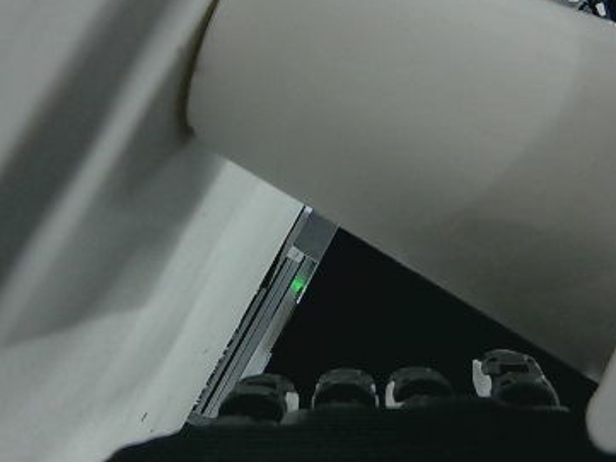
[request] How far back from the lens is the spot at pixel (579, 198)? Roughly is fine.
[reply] The depth is 0.12 m.
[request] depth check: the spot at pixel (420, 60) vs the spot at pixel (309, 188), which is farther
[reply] The spot at pixel (309, 188) sits farther back.
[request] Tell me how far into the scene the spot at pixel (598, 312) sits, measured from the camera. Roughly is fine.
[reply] I'd say 0.13 m.
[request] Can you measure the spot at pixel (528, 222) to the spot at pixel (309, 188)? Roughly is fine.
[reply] approx 0.04 m
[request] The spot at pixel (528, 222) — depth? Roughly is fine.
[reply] Estimated at 0.13 m.
